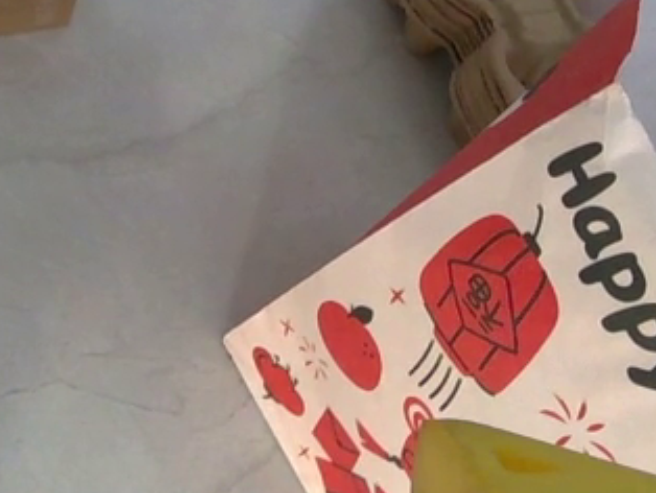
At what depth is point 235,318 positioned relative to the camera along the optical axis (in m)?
0.438

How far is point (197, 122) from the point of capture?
468 millimetres

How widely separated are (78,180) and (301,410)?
0.540ft

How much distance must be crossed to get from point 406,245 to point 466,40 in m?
0.254

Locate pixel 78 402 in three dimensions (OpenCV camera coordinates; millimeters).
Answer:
(-119, 75, 387)

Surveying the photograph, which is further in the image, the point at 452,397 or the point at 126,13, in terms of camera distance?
the point at 126,13

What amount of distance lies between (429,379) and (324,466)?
0.399 ft

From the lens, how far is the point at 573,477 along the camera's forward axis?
8.2 cm

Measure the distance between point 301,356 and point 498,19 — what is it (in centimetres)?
24.2

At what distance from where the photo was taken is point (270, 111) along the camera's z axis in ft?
1.618

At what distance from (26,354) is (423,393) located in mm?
193

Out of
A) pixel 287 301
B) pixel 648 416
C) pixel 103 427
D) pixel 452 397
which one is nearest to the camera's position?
pixel 648 416

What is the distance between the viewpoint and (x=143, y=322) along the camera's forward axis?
1.358ft

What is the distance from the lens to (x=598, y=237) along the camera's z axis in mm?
222

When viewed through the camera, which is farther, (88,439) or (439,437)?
(88,439)

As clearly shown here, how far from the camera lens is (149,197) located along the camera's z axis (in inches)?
17.27

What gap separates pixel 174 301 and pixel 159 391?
0.154 feet

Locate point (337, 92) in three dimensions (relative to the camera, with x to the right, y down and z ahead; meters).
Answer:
(0.006, -0.097, 0.521)

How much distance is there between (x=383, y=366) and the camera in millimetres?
319

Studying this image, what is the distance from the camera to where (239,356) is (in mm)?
421

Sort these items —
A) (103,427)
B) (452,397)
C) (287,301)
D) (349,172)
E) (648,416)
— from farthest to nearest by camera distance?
(349,172) → (103,427) → (287,301) → (452,397) → (648,416)

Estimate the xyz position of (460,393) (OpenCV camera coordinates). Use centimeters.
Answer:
(4.2, 4.8, 28.7)

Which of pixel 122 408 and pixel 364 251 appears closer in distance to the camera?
pixel 364 251
